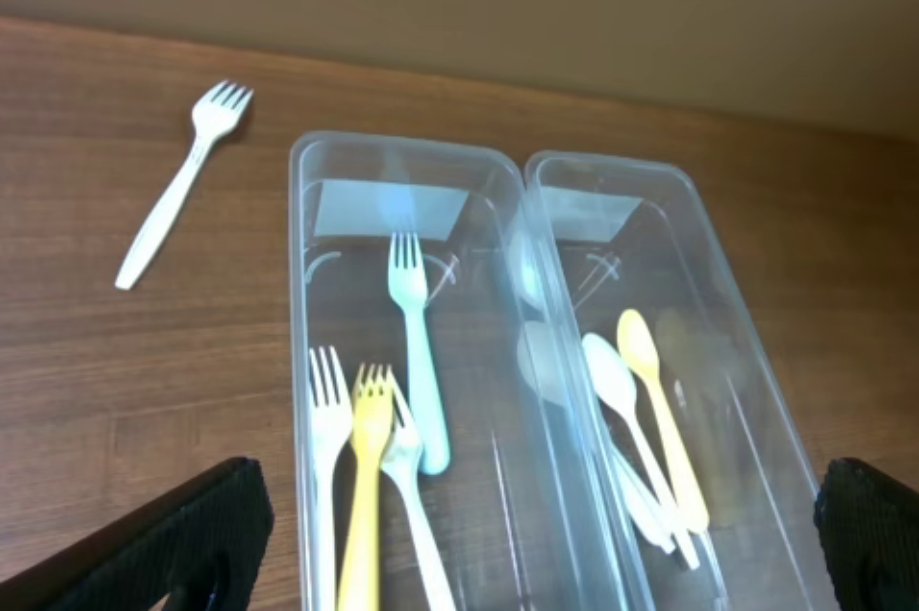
To bring the tool in line with the white fork @ (222,104), nudge it left.
The white fork @ (222,104) is at a depth of 0.430 m.
For the fingertips to be even with the container @ (639,258), the arm must advance 0.378 m.
Measured against the claw, the container @ (639,258) lies right.
